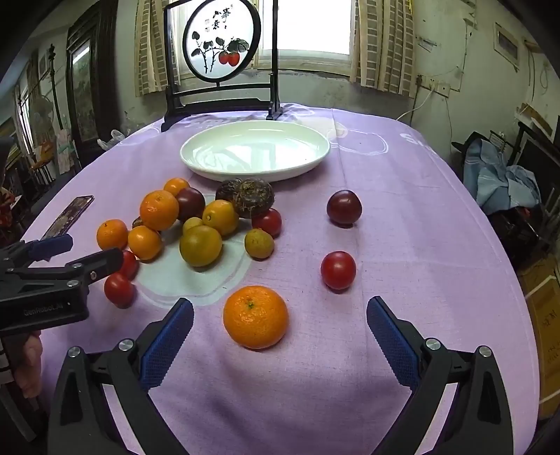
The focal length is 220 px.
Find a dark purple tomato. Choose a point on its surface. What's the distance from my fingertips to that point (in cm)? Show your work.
Where the fingertips would meet: pixel (283, 297), depth ≈ 12.9 cm
Dark purple tomato: pixel (343, 206), depth ≈ 22.5 cm
Forward = object depth - fingertip depth = 22.5 - 12.9 = 9.6 cm
Right of the fingertips ≈ 6.6 cm
Down from the fingertips ≈ -7.1 cm
Straight-line distance = √(forward² + right² + down²) = √(9.6² + 6.6² + (-7.1)²) = 13.6 cm
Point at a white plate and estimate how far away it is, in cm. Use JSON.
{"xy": [271, 151], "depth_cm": 37.0}
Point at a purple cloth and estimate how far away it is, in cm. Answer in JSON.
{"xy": [323, 392], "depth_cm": 12.0}
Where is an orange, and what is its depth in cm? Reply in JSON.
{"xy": [255, 313], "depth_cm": 13.0}
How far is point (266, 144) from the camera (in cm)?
39.6
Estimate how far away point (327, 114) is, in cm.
54.0
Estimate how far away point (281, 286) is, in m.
0.185
